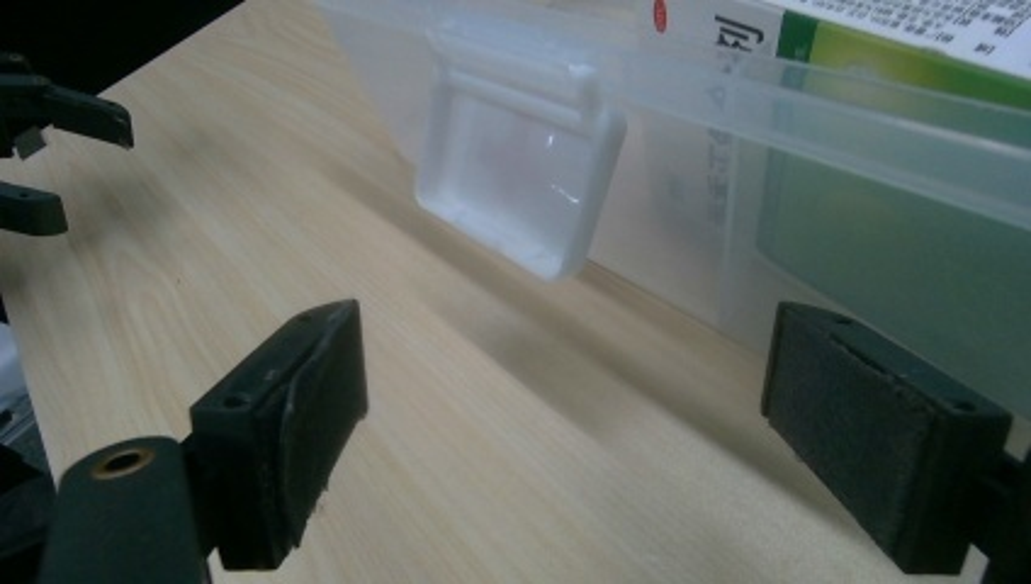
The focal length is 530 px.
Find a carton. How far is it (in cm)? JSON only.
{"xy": [900, 42], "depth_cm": 10.2}
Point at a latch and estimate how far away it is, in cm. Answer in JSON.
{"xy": [524, 183], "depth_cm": 15.3}
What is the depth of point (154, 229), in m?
0.314
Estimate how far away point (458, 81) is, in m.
0.155
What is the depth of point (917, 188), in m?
0.088
